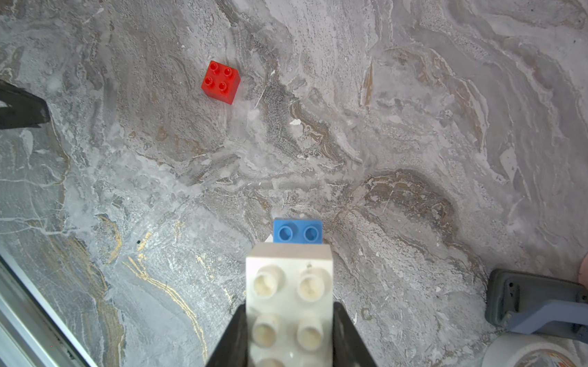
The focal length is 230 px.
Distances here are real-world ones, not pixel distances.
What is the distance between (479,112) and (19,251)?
21.82 inches

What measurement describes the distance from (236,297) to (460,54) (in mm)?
380

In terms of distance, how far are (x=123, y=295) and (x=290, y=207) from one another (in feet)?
0.68

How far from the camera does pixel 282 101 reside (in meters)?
0.28

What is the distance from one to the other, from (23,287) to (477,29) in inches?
23.66

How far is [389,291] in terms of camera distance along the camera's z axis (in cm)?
26.3

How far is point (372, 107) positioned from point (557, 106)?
227 millimetres

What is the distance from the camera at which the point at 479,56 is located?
289 mm

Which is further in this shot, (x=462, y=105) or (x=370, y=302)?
(x=462, y=105)

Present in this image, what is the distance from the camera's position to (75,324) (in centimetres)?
24.9

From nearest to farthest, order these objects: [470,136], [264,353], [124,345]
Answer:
[264,353], [124,345], [470,136]

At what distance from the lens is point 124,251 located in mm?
256

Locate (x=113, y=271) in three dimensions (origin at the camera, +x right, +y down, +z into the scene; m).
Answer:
(-0.202, 0.092, 0.254)

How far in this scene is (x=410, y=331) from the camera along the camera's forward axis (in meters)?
0.26

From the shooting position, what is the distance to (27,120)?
0.14m

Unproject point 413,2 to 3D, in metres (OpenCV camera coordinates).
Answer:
(0.148, -0.209, 0.292)

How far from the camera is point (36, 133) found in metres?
0.26

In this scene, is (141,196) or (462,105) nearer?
(141,196)

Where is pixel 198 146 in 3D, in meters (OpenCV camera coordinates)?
(-0.111, -0.041, 0.269)

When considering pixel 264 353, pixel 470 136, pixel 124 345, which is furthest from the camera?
pixel 470 136

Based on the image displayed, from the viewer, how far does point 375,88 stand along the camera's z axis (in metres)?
0.28

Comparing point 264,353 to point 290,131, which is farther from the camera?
point 290,131

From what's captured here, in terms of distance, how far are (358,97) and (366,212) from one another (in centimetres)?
12.8
